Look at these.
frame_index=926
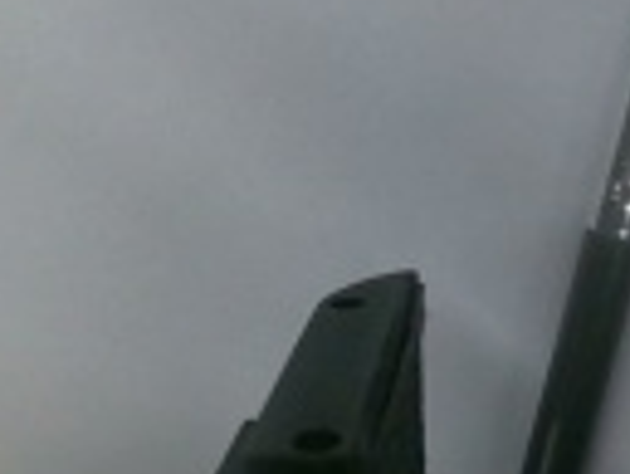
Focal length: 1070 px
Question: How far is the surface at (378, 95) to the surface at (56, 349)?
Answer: ~5.3 cm.

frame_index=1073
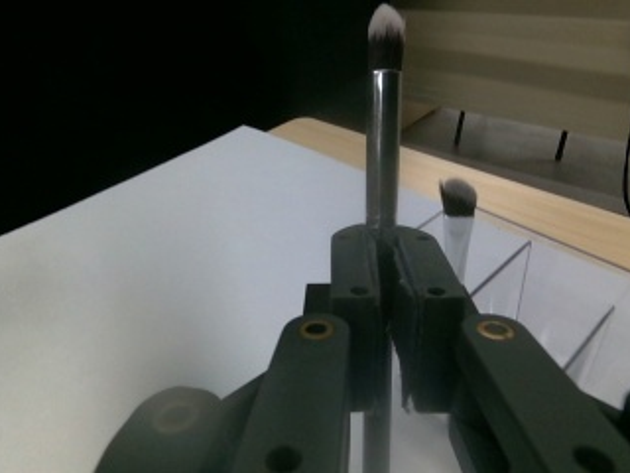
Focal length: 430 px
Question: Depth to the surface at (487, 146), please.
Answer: ~182.3 cm.

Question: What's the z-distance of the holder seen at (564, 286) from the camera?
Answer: ~18.8 cm.

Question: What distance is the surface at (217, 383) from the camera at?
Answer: ~27.5 cm.

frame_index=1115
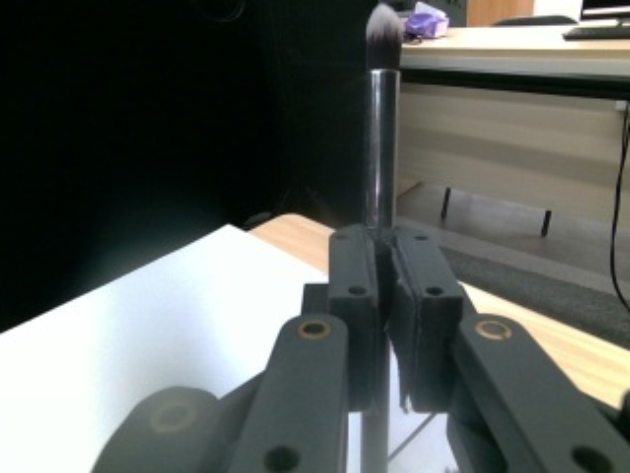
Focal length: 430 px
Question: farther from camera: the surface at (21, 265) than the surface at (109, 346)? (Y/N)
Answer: Y.

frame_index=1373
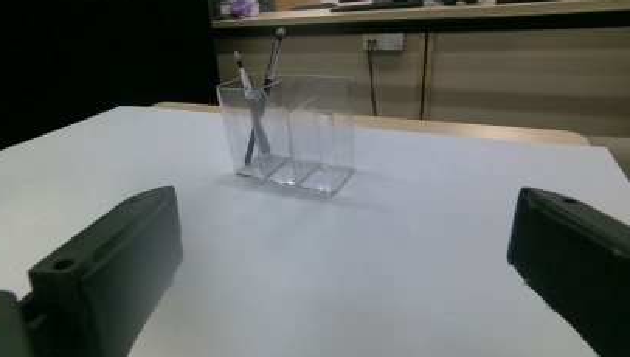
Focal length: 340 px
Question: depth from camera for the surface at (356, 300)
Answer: ~21.9 cm.

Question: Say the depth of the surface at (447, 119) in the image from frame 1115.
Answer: ~148.0 cm.

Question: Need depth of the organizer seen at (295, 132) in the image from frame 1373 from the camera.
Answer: ~31.2 cm.

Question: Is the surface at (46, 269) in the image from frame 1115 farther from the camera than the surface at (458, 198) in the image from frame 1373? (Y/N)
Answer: Y.

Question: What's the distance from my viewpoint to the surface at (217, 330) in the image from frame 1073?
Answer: ~31.2 cm.

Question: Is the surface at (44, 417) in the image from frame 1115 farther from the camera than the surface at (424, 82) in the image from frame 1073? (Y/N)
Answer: N.

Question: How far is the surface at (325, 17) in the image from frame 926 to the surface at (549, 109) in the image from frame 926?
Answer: ~2.9 cm.

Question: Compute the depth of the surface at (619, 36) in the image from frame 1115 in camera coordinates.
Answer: ~113.0 cm.

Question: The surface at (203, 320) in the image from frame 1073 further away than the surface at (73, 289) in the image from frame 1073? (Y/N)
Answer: N.

